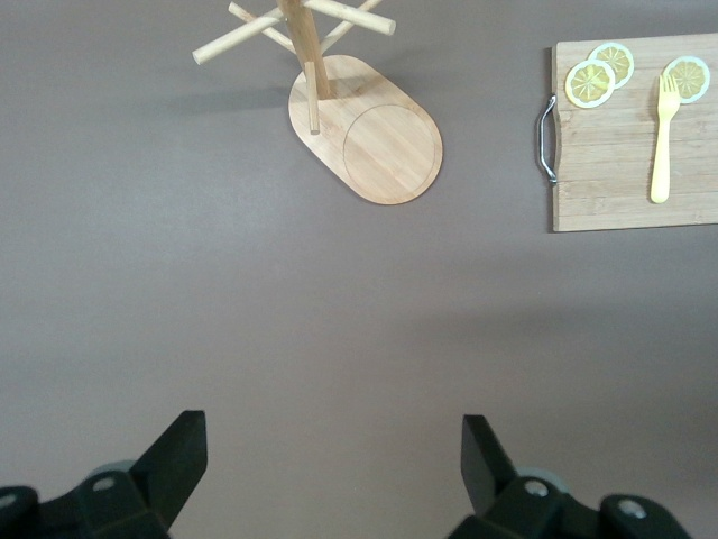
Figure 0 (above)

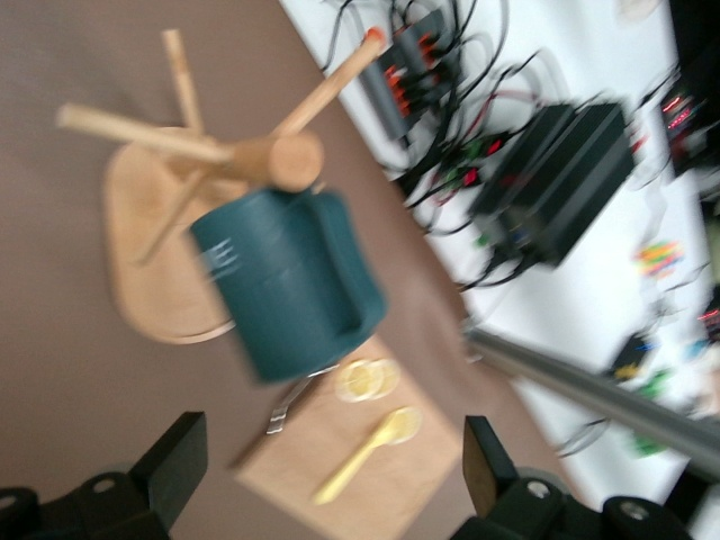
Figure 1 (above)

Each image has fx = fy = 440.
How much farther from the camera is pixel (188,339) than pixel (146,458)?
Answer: 13.4 inches
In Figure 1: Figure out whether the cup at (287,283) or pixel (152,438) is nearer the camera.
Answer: The cup at (287,283)
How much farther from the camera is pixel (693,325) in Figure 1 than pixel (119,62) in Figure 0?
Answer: 27.0 inches
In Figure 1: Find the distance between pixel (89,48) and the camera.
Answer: 14.6 inches
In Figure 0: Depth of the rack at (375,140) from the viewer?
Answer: 22.1 inches
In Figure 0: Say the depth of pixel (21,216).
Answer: 22.8 inches
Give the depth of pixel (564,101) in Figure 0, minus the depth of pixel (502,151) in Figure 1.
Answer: -5.0 inches
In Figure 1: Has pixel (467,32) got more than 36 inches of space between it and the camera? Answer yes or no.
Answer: No
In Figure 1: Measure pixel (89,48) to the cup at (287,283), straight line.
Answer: 12.5 inches
